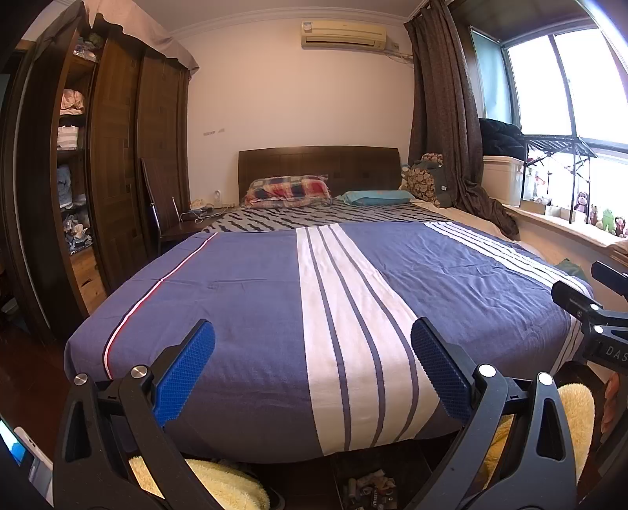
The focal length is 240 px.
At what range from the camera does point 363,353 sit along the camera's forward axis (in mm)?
330

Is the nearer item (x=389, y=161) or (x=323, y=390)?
(x=323, y=390)

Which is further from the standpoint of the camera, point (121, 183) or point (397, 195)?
point (397, 195)

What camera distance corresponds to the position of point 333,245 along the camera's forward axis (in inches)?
33.07

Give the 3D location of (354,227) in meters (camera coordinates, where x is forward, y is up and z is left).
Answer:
(1.073, 0.115, -0.178)

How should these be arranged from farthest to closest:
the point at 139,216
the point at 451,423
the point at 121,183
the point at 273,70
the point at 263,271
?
the point at 273,70 > the point at 139,216 > the point at 121,183 > the point at 263,271 > the point at 451,423

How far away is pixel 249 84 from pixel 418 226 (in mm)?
1949

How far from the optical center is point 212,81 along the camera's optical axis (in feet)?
5.725

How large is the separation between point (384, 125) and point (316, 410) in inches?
91.27

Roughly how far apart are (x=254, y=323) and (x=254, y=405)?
0.523 feet

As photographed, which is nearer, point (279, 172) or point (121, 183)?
point (121, 183)

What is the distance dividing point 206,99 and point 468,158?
2.312 m

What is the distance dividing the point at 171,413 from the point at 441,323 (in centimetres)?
41.5

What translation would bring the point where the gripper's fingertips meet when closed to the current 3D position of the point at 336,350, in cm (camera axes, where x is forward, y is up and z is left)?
(21.0, -11.0, -3.2)

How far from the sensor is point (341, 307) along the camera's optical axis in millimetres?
460

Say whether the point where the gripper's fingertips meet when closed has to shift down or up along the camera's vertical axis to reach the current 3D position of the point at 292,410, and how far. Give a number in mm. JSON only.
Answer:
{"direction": "down", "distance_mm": 186}

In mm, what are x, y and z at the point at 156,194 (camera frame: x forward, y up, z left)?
(1457, 428, 1161)

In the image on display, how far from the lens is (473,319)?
0.363 meters

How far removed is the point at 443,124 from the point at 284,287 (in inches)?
69.47

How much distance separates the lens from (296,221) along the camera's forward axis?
1.297 m

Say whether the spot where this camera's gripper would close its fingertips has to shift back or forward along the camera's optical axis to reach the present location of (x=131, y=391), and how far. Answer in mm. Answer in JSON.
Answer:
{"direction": "back", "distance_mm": 80}

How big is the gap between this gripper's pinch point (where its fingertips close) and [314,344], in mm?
249

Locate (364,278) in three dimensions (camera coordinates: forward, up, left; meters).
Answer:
(0.573, -0.061, -0.118)

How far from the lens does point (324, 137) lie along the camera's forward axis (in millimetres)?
2016

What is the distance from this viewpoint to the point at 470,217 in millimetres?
1271

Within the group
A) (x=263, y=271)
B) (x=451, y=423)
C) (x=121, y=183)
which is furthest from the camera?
(x=121, y=183)

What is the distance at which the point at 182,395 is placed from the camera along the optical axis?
72mm
